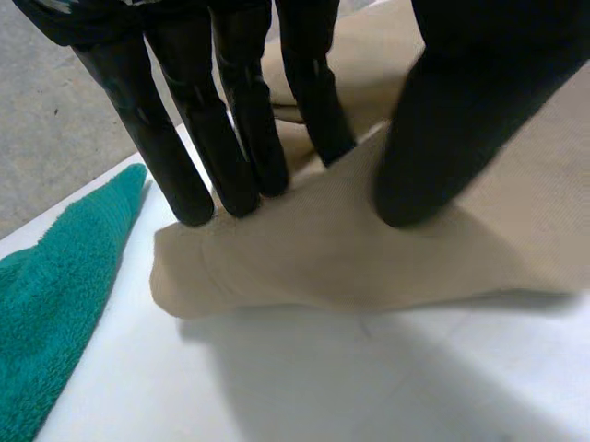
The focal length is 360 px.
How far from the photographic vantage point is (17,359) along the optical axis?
7.00 inches

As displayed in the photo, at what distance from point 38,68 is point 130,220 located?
0.334 meters

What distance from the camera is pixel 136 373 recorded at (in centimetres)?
15.8

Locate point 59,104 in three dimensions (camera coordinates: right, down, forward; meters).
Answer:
(-0.319, -0.162, 0.484)

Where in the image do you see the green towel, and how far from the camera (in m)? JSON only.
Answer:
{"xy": [46, 314], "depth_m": 0.194}

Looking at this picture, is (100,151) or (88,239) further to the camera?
(100,151)

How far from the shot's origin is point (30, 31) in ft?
1.469

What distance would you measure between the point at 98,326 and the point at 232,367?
10.2cm

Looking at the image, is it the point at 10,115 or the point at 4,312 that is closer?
the point at 4,312

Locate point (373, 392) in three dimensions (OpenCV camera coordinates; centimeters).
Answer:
(2.5, 5.4, 11.6)

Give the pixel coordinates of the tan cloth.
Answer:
[304,250]

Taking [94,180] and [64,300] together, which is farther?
[94,180]

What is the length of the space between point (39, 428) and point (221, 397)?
9.1cm

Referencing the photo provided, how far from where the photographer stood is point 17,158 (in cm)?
47.8

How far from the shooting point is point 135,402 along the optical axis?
0.478 feet

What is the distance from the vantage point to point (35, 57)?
45.7cm

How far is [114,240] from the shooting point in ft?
0.824

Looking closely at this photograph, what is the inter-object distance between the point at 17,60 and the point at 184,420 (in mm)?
523

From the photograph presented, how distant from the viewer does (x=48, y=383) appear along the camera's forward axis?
6.65 inches
